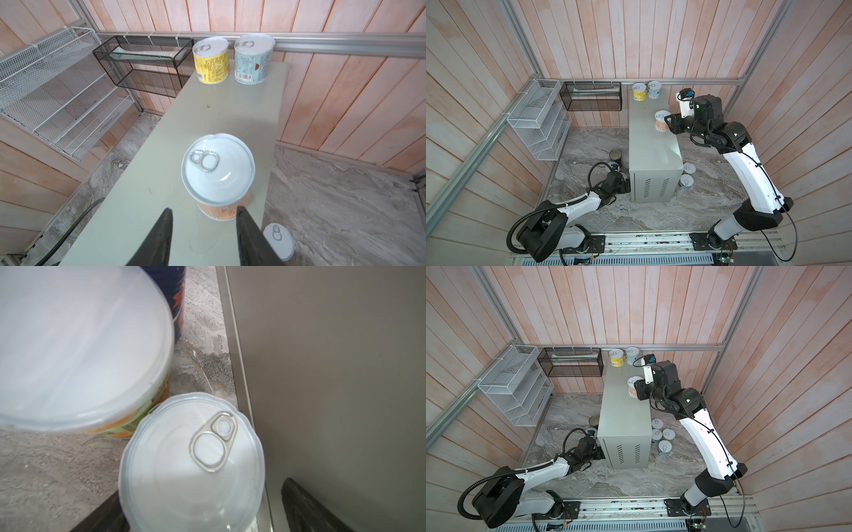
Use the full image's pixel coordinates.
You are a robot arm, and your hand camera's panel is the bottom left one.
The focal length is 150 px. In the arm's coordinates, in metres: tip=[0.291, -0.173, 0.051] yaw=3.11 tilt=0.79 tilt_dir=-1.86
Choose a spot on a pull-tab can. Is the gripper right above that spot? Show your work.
Pull-tab can: pixel (191, 461)
Spot straight below the gripper: (207, 489)
Offset right in the image: about -0.014 m
Offset up in the image: about 0.018 m
Image right, in the arm's axes = (cos(yaw), sin(yaw)) = (cos(3.11), sin(3.11)) = (-1.000, 0.032)
Image up, in the arm's axes = (-sin(yaw), cos(yaw)) = (-0.032, -1.000)
Move = offset right * image right + offset up * image up = -0.014 * (-1.000, 0.032) + 0.018 * (-0.032, -1.000) = (0.013, -0.018) m
Goal = tip + move = (0.291, -0.173) + (0.013, -0.018) = (0.304, -0.191) m
Length of the move = sqrt(0.013^2 + (-0.018)^2) = 0.022 m
Lined up (within 0.02 m)? 0.022 >= 0.02, so no
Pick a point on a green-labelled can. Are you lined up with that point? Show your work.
Green-labelled can: pixel (80, 346)
Spot straight below the gripper: (207, 489)
Offset right in the image: about -0.058 m
Offset up in the image: about 0.055 m
Image right, in the arm's axes = (cos(yaw), sin(yaw)) = (cos(3.11), sin(3.11)) = (-1.000, 0.032)
Image up, in the arm's axes = (-sin(yaw), cos(yaw)) = (-0.032, -1.000)
Move = offset right * image right + offset up * image up = -0.058 * (-1.000, 0.032) + 0.055 * (-0.032, -1.000) = (0.056, -0.057) m
Goal = tip + move = (0.291, -0.173) + (0.056, -0.057) = (0.347, -0.230) m
Length of the move = sqrt(0.056^2 + (-0.057)^2) = 0.080 m
Lined up (within 0.02 m)? 0.080 >= 0.02, so no
